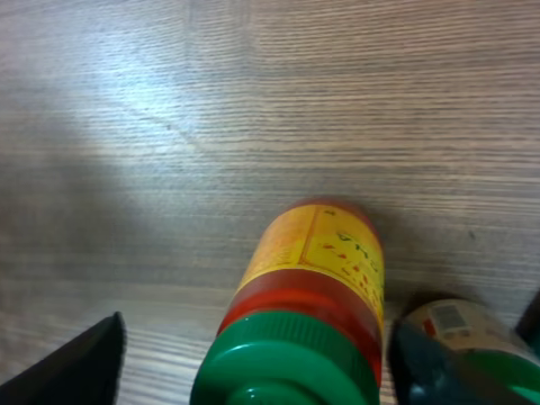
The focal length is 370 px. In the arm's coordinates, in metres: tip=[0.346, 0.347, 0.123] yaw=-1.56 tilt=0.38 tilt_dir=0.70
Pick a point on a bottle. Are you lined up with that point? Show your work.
Bottle: pixel (296, 350)
Spot straight below the gripper: (255, 335)
Error right in the picture ≈ 0.012 m
Error up in the picture ≈ 0.002 m
Picture right, in the arm's axes = (cos(yaw), sin(yaw)) = (cos(-1.56), sin(-1.56)) = (0.011, -1.000)
Picture up, in the arm's axes = (-sin(yaw), cos(yaw)) = (1.000, 0.011)
Move = error right * picture right + error up * picture up = 0.012 * (0.011, -1.000) + 0.002 * (1.000, 0.011) = (0.002, -0.012) m
Target = tip + move = (0.346, 0.347) + (0.002, -0.012) = (0.348, 0.335) m
Length of the move = sqrt(0.002^2 + (-0.012)^2) = 0.012 m
Lined up (within 0.02 m)? 0.012 < 0.02, so yes
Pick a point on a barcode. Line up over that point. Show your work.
Barcode: pixel (448, 320)
Spot straight below the gripper: (255, 335)
Error right in the picture ≈ 0.074 m
Error up in the picture ≈ -0.037 m, after correcting for the viewing angle (in raw pixels, the point is above the landing spot)
Picture right, in the arm's axes = (cos(yaw), sin(yaw)) = (cos(-1.56), sin(-1.56)) = (0.011, -1.000)
Picture up, in the arm's axes = (-sin(yaw), cos(yaw)) = (1.000, 0.011)
Move = error right * picture right + error up * picture up = 0.074 * (0.011, -1.000) + (-0.037) * (1.000, 0.011) = (-0.036, -0.074) m
Target = tip + move = (0.346, 0.347) + (-0.036, -0.074) = (0.310, 0.273) m
Length of the move = sqrt((-0.036)^2 + (-0.074)^2) = 0.082 m
Lined up before moving (within 0.02 m)? 0.082 >= 0.02, so no
